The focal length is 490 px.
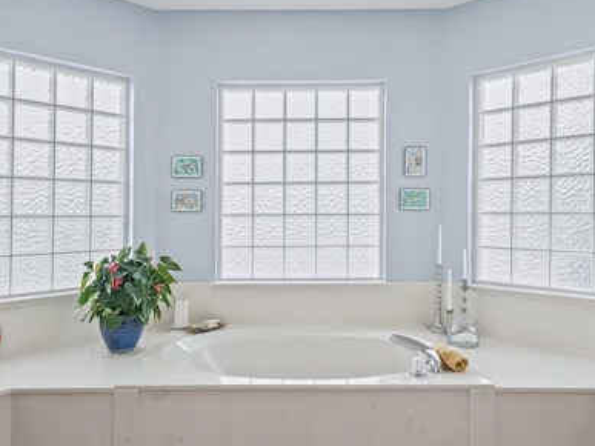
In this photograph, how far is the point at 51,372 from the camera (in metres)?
2.25

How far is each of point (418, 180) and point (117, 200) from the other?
6.32 feet

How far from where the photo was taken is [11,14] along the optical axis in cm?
255

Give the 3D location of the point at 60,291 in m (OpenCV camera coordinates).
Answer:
(-1.38, 0.40, 2.79)

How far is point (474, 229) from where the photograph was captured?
10.2ft

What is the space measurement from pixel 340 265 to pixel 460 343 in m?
0.88

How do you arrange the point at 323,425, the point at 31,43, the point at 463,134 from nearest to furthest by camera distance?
the point at 323,425 < the point at 31,43 < the point at 463,134

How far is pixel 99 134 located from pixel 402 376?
2.22 metres

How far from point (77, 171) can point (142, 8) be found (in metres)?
1.11

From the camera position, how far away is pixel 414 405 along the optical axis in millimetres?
2124

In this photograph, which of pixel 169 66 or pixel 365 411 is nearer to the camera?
pixel 365 411

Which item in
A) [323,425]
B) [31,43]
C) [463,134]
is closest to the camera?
[323,425]

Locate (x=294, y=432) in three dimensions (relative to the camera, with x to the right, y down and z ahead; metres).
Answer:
(-0.02, 0.90, 2.11)

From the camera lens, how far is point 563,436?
216 cm

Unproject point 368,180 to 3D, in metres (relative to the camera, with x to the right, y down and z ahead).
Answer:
(0.46, -0.28, 3.22)

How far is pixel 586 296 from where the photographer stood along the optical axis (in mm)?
2693

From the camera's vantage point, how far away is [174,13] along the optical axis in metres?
3.10

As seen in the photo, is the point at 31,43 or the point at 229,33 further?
the point at 229,33

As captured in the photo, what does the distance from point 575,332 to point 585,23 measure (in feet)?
5.47

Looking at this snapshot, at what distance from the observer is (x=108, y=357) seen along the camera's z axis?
249cm

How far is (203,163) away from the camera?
3154 mm

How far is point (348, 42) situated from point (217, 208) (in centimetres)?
137
